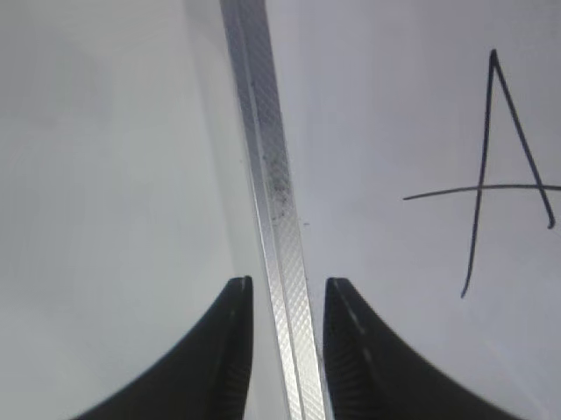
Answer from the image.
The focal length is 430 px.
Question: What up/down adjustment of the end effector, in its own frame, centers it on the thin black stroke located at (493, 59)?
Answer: Up 0.064 meters.

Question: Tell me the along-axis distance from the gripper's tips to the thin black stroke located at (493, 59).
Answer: 0.092 meters.

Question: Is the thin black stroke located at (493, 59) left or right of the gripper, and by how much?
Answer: Right 0.086 meters.

